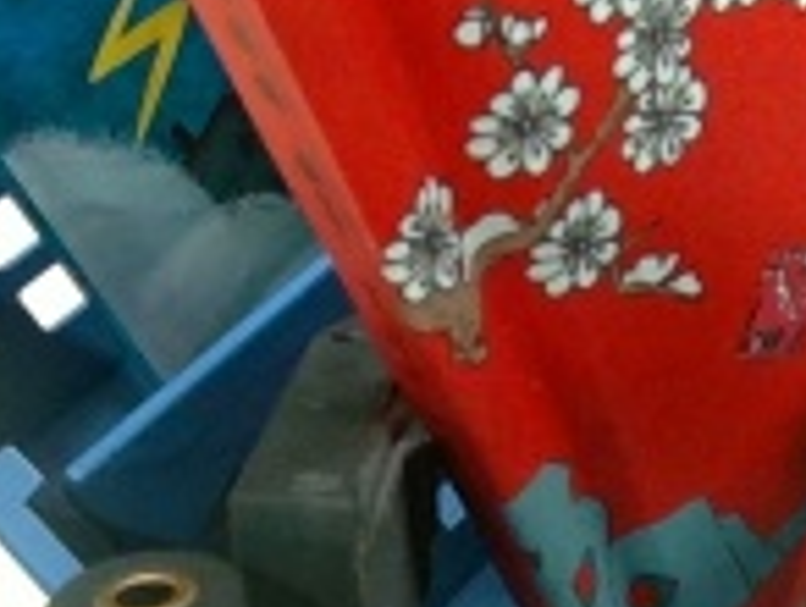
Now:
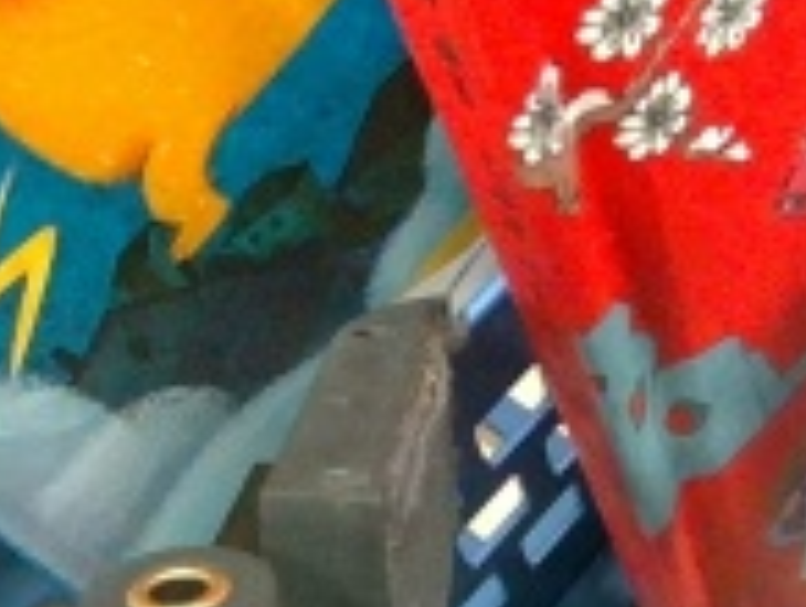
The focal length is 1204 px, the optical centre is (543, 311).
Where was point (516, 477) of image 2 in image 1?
hidden
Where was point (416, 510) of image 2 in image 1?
on the gripper
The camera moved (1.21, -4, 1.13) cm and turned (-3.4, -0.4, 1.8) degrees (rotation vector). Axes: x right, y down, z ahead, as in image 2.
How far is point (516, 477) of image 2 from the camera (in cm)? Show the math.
Same point in image 1: hidden, so can't triangulate
Estimated depth ≈ 15.9 cm
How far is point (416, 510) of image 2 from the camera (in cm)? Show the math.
Same point in image 1: it moves with the camera, so can't triangulate
Estimated depth ≈ 8.0 cm
